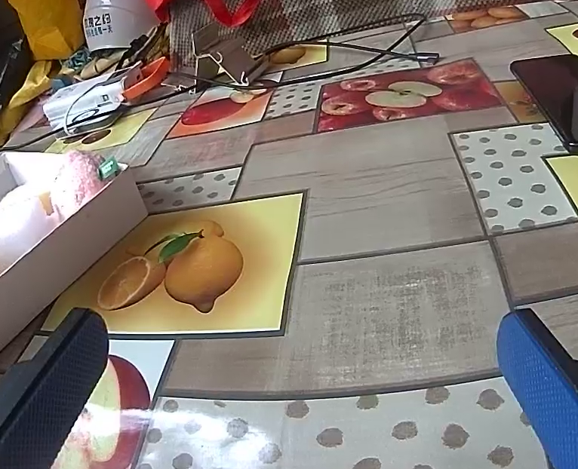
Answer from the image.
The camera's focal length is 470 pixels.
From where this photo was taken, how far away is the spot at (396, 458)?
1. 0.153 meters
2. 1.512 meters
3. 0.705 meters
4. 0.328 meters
1
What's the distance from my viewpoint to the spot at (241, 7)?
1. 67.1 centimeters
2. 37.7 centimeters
1
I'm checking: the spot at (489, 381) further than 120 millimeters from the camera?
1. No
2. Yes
2
